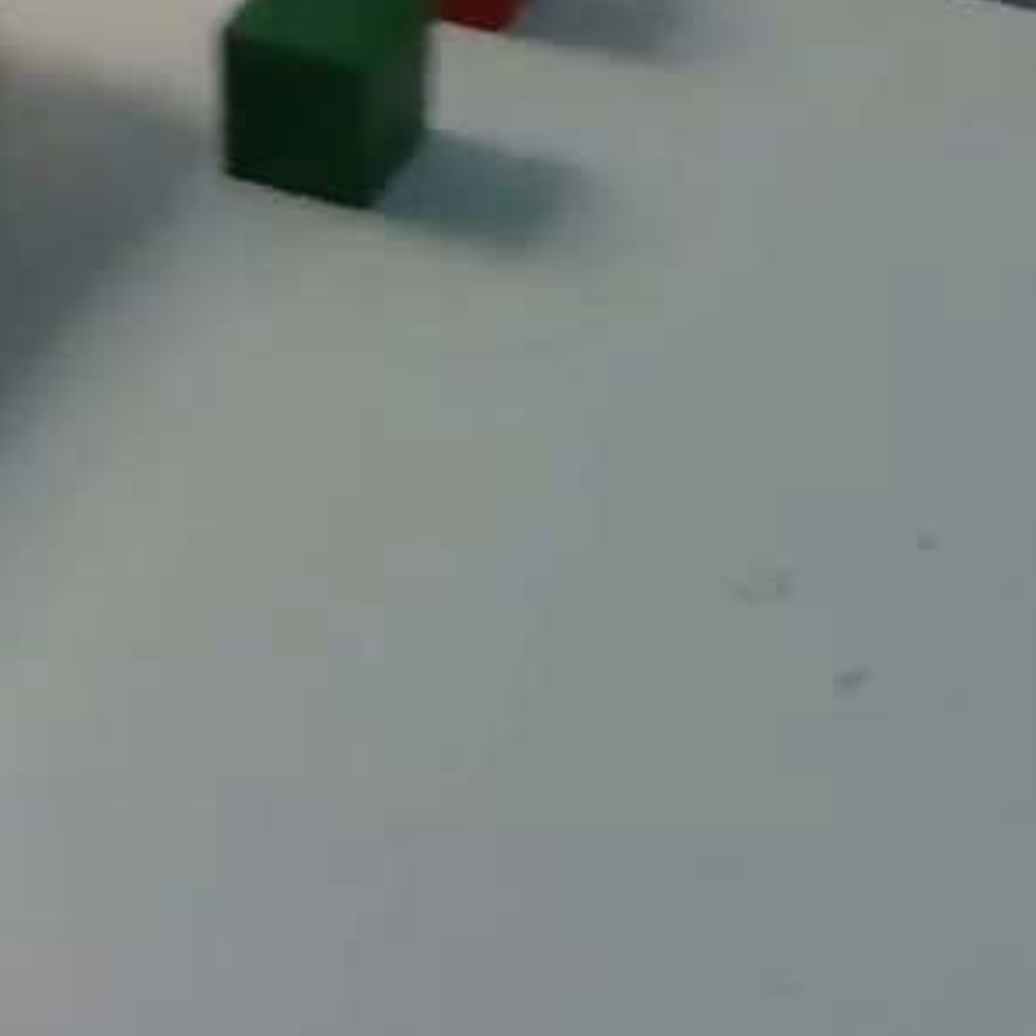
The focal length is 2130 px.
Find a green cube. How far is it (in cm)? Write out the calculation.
Pixel: (327, 50)
Opposite edges: (225, 70), (424, 89)
Apparent span = sqrt((424 - 225)**2 + (89 - 70)**2) = 200 px
Actual span ~ 6.2 cm
Depth = focal length * actual span / apparent span = 2130 * 6.2 / 200 = 66.0 cm
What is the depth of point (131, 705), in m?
0.522
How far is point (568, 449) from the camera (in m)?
0.586
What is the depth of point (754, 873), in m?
0.489
